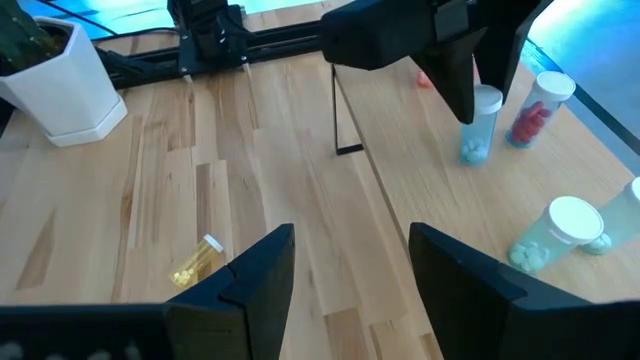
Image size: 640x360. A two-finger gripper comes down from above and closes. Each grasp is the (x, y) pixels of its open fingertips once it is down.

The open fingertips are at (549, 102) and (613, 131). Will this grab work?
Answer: No

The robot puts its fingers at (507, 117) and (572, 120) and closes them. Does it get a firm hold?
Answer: Yes

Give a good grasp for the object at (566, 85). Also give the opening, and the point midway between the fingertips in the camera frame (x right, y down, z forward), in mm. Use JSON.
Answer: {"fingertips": [[507, 98], [567, 125]], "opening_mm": 49, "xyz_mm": [170, -55, 260]}

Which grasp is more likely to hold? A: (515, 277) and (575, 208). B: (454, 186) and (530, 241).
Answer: A

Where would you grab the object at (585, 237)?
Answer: [[514, 211], [583, 272]]

